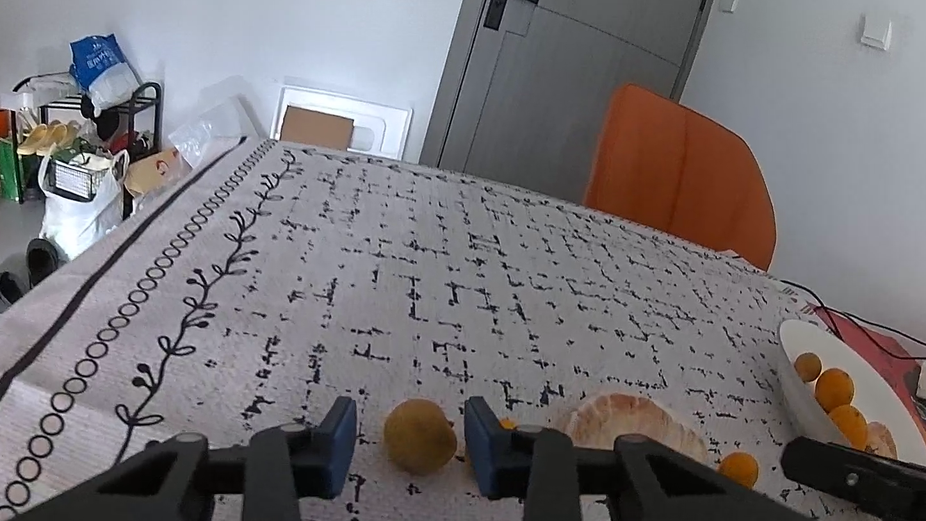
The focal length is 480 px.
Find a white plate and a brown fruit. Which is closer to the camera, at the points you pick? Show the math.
White plate: pixel (807, 417), depth: about 22.1 cm
Brown fruit: pixel (419, 438), depth: about 16.4 cm
Compare the depths: 16.4 < 22.1
Closer to the camera: brown fruit
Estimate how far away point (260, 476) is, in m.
0.078
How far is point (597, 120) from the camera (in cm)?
156.5
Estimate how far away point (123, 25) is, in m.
1.306
